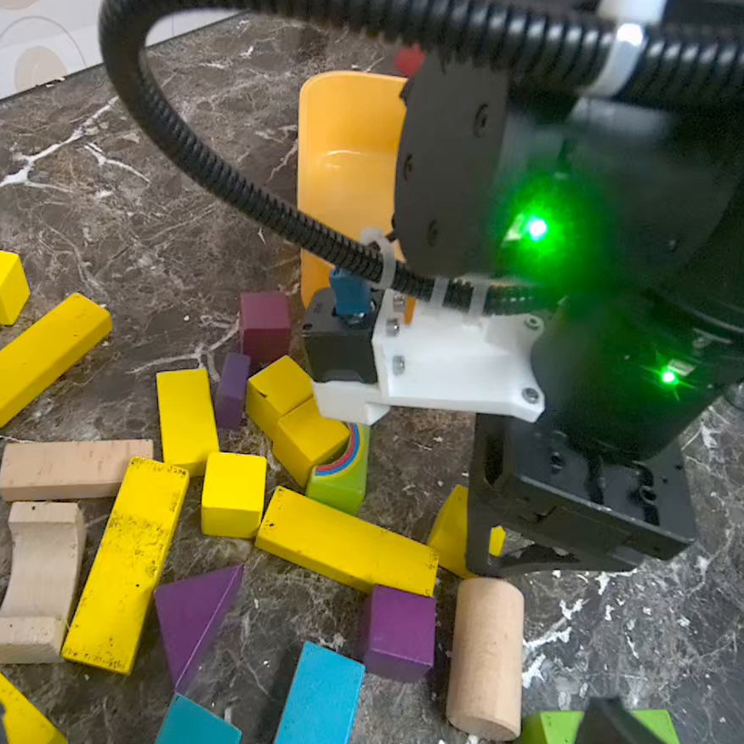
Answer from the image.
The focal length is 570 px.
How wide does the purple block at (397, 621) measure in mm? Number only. 33
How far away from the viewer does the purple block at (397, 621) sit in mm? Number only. 255
